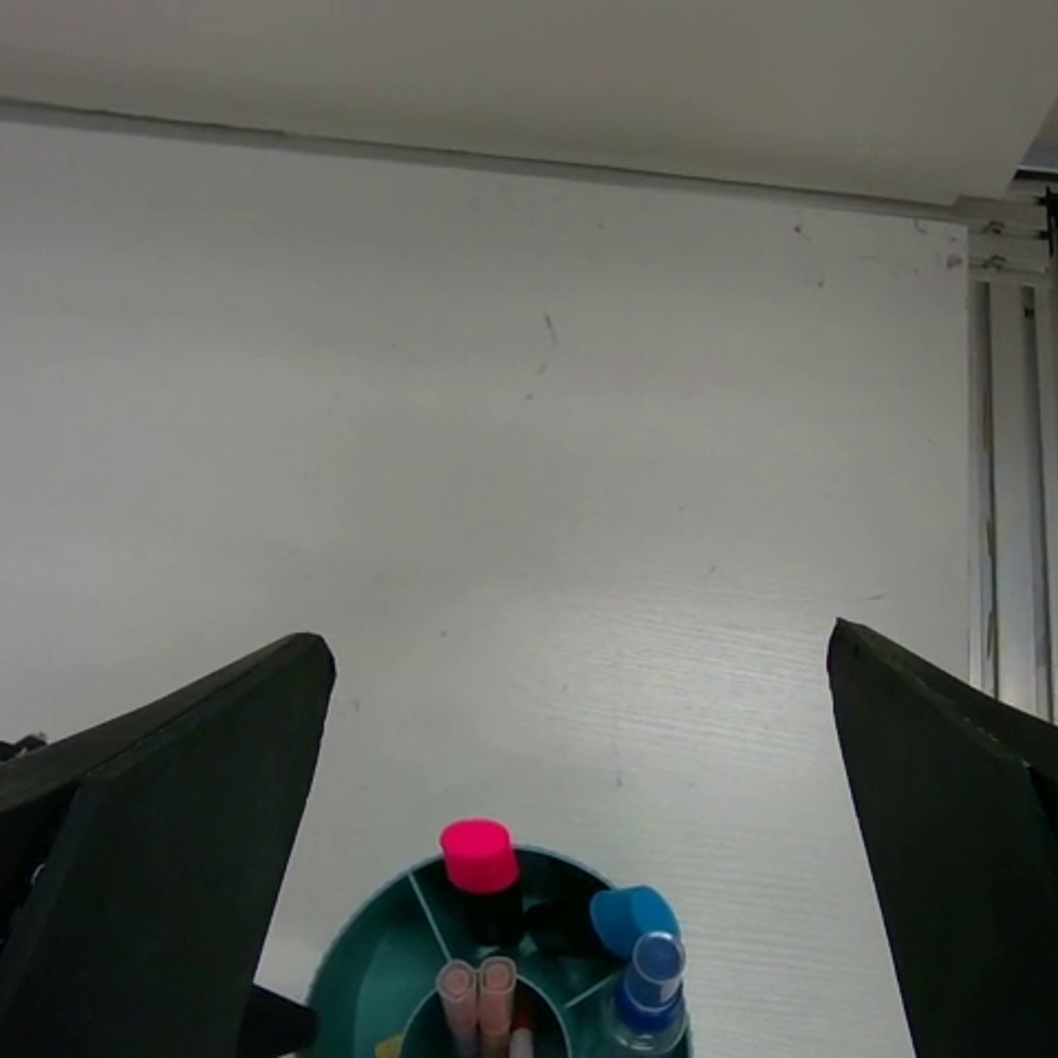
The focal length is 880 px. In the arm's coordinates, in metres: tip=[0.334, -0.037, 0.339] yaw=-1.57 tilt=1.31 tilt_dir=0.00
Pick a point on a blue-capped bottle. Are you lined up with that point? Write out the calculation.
Blue-capped bottle: pixel (644, 1008)
Where the gripper would land if lowered straight down: (605, 838)
Offset right in the image ≈ 0.014 m
Offset up in the image ≈ -0.068 m
Image right, in the arm's axes = (cos(yaw), sin(yaw)) = (cos(-1.57), sin(-1.57)) = (0.001, -1.000)
Image up, in the arm's axes = (-sin(yaw), cos(yaw)) = (1.000, 0.001)
Move = offset right × image right + offset up × image up = 0.014 × (0.001, -1.000) + (-0.068) × (1.000, 0.001) = (-0.068, -0.014) m
New position = tip + move = (0.334, -0.037) + (-0.068, -0.014) = (0.266, -0.051) m
Distance to move = √((-0.068)² + (-0.014)²) = 0.069 m
Lined up (within 0.02 m)? 0.069 ≥ 0.02, so no
